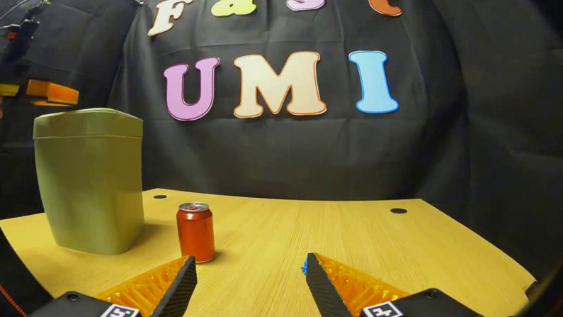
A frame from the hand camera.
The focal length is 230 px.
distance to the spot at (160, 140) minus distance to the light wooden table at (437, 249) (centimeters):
61
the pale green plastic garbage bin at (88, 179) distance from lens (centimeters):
28
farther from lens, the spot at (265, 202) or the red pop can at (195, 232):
spot at (265, 202)
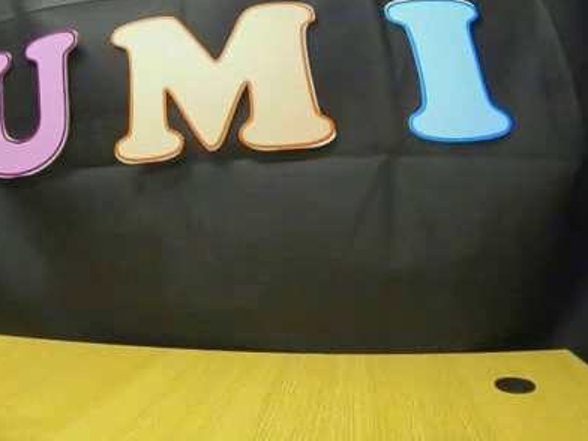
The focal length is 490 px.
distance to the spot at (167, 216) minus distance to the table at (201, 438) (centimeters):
35
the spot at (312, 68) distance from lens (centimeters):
73
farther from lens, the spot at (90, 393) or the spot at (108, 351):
spot at (108, 351)
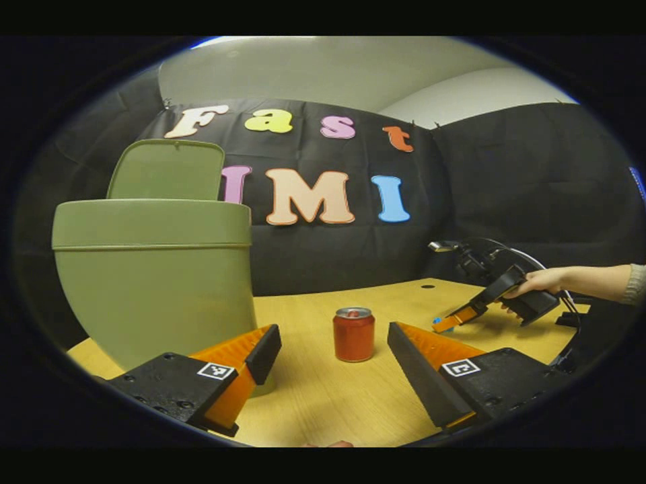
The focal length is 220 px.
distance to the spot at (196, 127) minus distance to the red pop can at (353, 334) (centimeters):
50
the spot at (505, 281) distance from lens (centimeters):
21
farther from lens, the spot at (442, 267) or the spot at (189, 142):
spot at (442, 267)
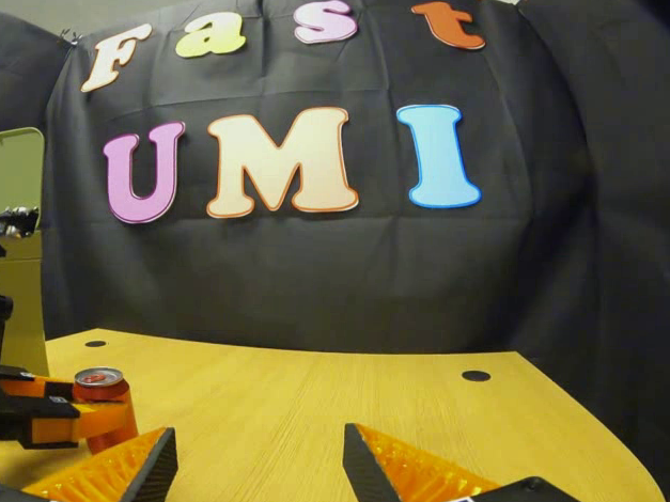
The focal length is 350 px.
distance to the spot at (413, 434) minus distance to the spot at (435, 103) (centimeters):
-38
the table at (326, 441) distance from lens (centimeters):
34
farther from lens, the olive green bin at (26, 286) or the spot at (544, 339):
spot at (544, 339)
